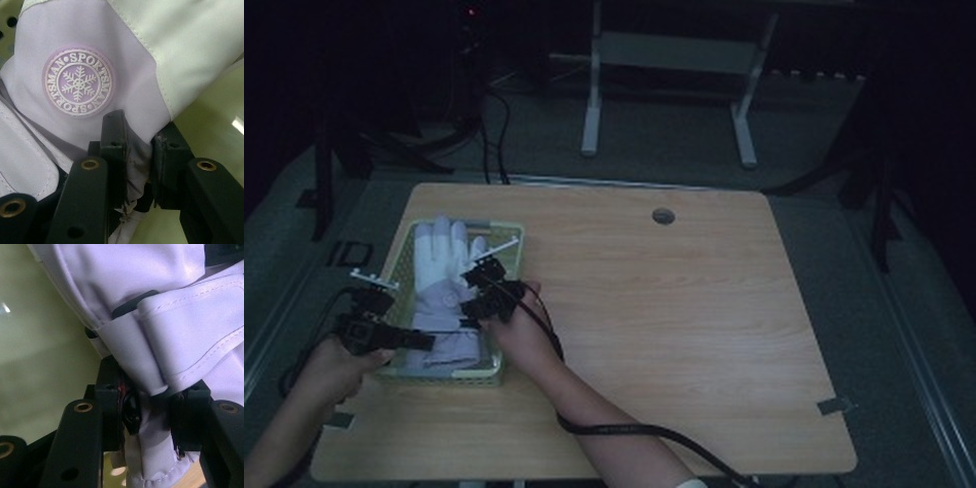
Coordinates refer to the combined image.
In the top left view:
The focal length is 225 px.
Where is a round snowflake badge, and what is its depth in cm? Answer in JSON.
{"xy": [77, 82], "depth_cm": 9.2}
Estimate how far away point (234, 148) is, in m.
0.154
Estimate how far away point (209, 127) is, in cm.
16.4
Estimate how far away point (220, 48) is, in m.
0.080
